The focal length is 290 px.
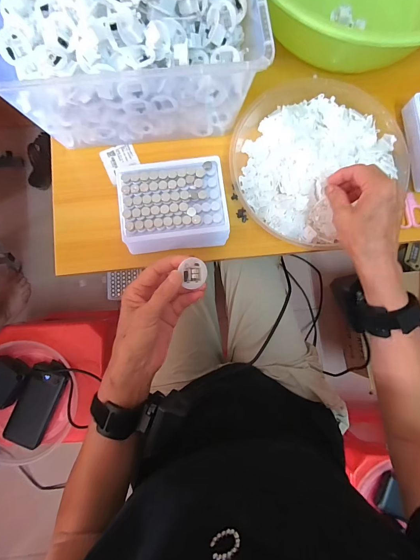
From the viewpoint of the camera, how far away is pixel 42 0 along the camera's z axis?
0.305 metres

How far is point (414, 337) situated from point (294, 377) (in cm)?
19.0

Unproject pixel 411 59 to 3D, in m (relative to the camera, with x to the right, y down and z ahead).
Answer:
(0.308, -0.337, 0.450)

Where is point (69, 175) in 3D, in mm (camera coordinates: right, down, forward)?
(-210, -157, 431)

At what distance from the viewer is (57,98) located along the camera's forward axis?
32.3 cm

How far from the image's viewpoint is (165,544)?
19.8 cm

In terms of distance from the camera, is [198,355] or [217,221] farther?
[198,355]

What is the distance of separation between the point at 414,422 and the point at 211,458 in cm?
20.8

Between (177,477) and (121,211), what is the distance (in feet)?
0.950

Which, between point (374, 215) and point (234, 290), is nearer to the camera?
point (374, 215)

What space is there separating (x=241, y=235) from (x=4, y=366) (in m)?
0.515

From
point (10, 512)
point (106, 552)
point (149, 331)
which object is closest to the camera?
point (106, 552)

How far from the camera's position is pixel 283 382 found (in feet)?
1.476

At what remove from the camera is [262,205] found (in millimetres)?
400

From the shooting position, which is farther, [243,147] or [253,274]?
[253,274]

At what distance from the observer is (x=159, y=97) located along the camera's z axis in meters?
0.331

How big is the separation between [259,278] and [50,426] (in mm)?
515

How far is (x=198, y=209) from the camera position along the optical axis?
0.358 m

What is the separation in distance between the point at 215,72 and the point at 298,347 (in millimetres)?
397

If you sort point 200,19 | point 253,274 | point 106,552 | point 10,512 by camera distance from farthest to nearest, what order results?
point 10,512
point 253,274
point 200,19
point 106,552

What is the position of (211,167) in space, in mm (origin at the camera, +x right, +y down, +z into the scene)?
(1, -141, 366)

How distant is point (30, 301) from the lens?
88.2 centimetres

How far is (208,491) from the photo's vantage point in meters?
0.251
